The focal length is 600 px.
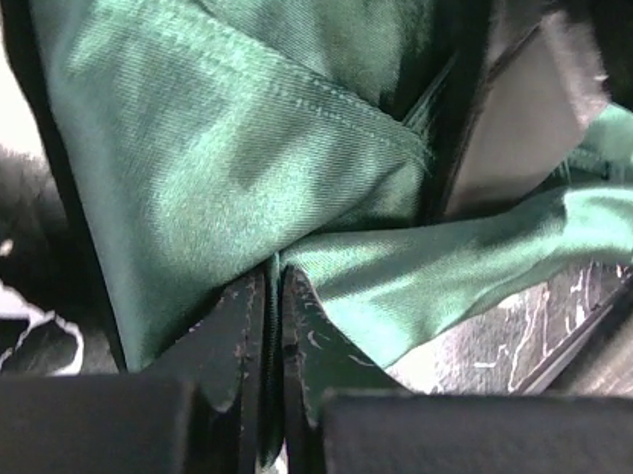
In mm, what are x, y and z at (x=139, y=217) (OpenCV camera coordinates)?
(-35, -4, 117)

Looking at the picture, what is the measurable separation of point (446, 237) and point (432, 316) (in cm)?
2.5

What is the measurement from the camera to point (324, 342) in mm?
99

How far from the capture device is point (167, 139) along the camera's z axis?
0.116m

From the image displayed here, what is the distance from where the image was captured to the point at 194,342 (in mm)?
94

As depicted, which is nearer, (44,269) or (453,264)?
(44,269)

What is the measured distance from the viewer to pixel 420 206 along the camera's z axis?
0.171 metres

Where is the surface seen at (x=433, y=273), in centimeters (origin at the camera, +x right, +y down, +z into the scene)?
(3.1, 1.0, 16.2)

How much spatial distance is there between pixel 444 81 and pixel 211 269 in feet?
0.298

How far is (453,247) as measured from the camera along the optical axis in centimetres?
16.4

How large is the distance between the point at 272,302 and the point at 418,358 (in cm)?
10.5

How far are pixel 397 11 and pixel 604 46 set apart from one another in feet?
0.186

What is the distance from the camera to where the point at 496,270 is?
0.569ft

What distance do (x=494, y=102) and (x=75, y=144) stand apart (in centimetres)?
10.2

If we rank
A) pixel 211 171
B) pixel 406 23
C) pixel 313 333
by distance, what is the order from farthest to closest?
pixel 406 23 → pixel 211 171 → pixel 313 333

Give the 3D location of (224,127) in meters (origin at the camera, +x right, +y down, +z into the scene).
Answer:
(-0.019, -0.023, 0.123)

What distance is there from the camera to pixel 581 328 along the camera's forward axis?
31.5cm

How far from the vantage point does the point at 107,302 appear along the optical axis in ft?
0.428

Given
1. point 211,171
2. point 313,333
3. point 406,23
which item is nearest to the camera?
point 313,333

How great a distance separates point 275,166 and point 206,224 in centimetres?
2.1

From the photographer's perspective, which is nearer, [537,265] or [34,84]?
[34,84]

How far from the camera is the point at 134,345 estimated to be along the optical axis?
0.127 m

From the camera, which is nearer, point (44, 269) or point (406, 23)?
point (44, 269)
